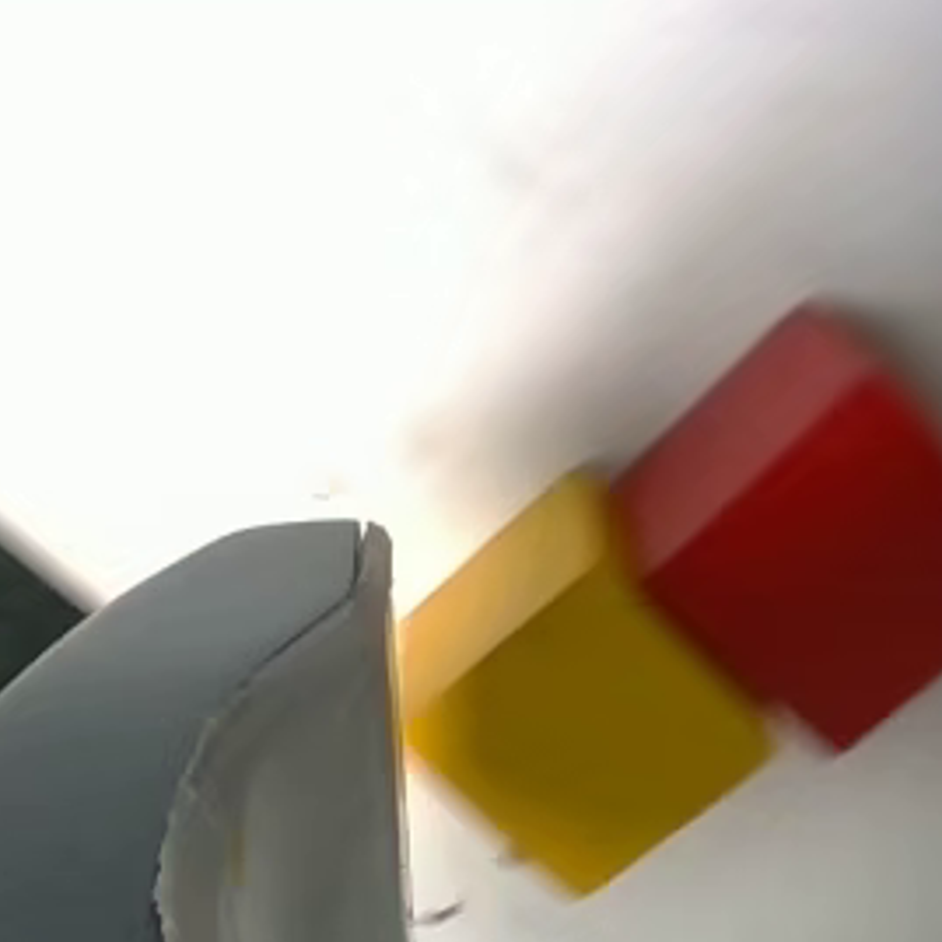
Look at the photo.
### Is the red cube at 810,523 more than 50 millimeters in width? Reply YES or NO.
NO.

